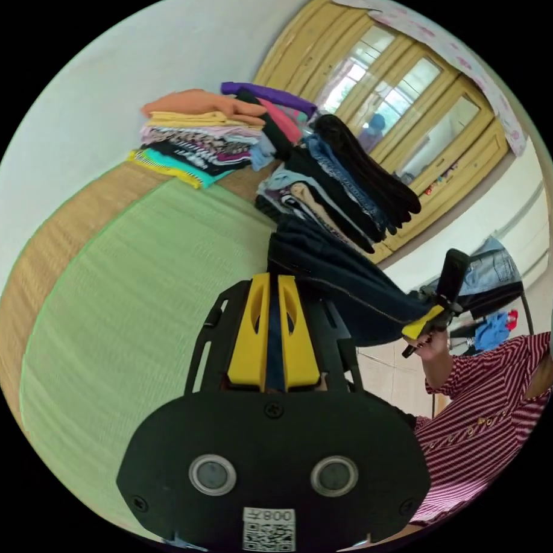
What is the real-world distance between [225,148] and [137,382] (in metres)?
0.659

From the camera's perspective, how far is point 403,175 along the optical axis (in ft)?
2.792

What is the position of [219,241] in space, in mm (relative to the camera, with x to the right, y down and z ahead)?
(-158, -97, 447)

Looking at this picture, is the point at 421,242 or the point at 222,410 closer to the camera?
the point at 222,410

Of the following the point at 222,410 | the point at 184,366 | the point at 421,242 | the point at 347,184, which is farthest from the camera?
the point at 421,242

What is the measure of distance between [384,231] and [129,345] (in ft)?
2.494

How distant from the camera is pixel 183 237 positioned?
1.332 ft

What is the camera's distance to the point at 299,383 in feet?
0.196

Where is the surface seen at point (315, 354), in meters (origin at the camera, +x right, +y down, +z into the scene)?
(0.017, 0.035, 0.070)

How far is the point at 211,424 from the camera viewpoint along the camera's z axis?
1.55 inches

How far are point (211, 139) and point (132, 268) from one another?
0.443m

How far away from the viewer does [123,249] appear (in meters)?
0.318

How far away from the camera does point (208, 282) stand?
0.386 m

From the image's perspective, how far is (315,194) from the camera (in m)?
0.438

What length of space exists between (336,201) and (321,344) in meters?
0.462

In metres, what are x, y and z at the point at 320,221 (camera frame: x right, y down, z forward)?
(0.136, -0.172, 0.501)

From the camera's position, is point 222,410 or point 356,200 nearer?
point 222,410

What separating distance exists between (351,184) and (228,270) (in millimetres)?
398

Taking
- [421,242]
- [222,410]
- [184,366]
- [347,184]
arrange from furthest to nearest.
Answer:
[421,242]
[347,184]
[184,366]
[222,410]

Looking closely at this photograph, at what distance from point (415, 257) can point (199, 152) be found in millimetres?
1560

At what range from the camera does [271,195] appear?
0.488 metres

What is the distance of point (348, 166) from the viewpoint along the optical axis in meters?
0.355
